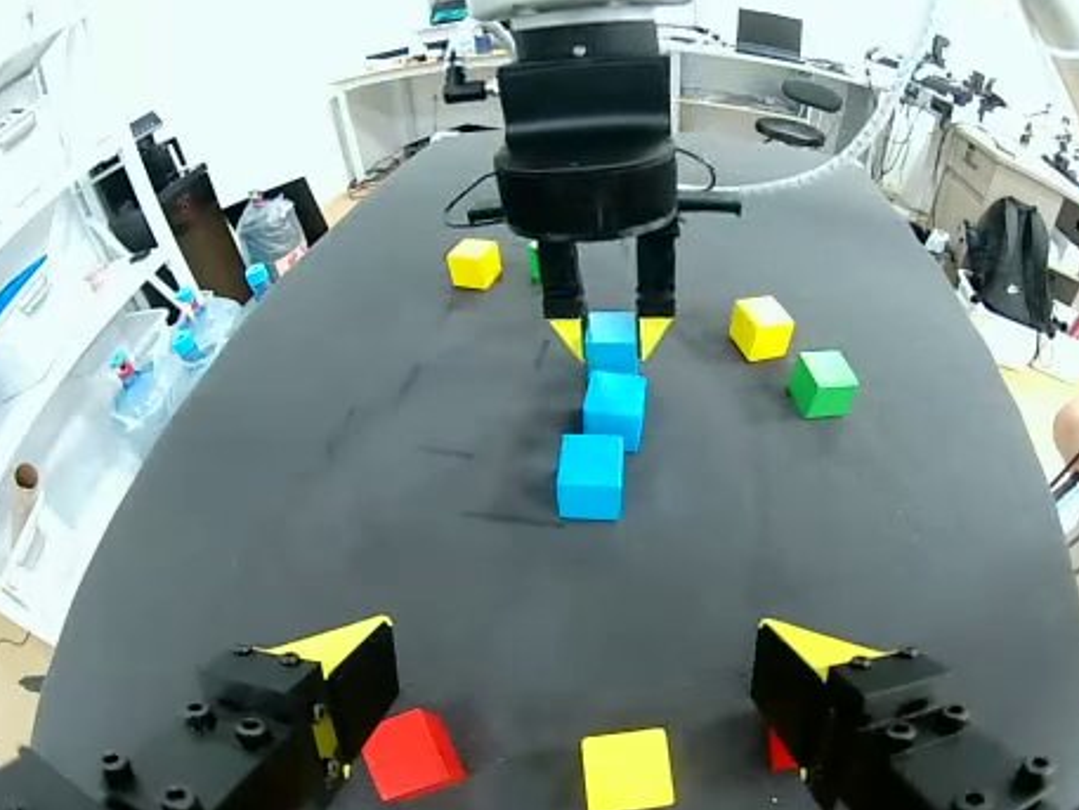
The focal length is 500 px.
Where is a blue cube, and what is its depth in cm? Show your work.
Location: (589, 480)
Opposite edges: (590, 435), (590, 518)
Apparent size = 518 - 435 = 83 px
Physical size: about 4.0 cm
Depth = focal length * physical size / apparent size = 500 * 4.0 / 83 = 24.1 cm
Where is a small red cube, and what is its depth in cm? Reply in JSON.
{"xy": [412, 754], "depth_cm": 15.1}
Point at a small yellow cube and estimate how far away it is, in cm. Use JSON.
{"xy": [473, 258], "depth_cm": 35.6}
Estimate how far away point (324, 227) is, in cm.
181.5
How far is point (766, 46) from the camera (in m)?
1.83
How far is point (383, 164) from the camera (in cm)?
268.7
